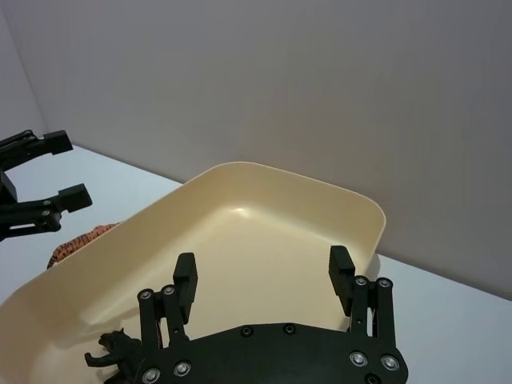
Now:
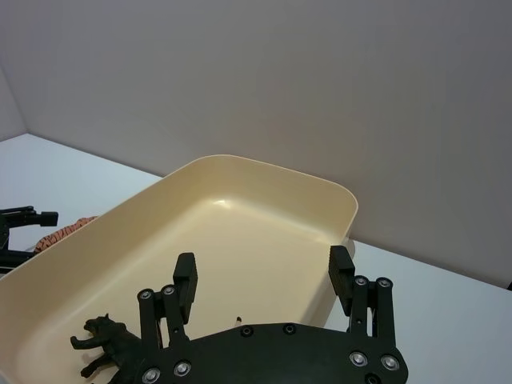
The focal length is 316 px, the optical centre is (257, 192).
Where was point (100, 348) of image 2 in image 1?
[115, 366]
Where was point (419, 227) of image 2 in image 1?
[452, 244]
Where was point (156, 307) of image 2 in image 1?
on the gripper
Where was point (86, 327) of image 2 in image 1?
[100, 342]
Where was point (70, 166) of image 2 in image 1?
[89, 170]
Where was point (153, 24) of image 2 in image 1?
[174, 27]
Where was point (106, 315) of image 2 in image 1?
[122, 330]
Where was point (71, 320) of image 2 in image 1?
[85, 334]
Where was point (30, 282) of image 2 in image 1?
[46, 294]
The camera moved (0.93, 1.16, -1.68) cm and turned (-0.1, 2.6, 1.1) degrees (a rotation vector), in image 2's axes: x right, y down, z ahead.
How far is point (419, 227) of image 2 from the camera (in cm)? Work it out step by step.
Same point in image 1: (452, 244)
Lens distortion: small
With the camera's turn undone = (452, 244) rotated by (0.1, -2.6, -1.1) degrees = (434, 239)
Shift in x = 434 - 419 = 15 px
Pixels from centre = 434 - 257 = 177 px
Depth = (focal length * move right - pixels from centre * move ahead) / shift = (316 * 0.93 - 177 * (-1.68)) / 15 = (293.88 - (-297.36)) / 15 = 591.24 / 15 = 39.4 cm
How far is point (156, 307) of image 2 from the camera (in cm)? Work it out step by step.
Same point in image 1: it moves with the camera, so can't triangulate
Depth by eye: about 14.6 cm
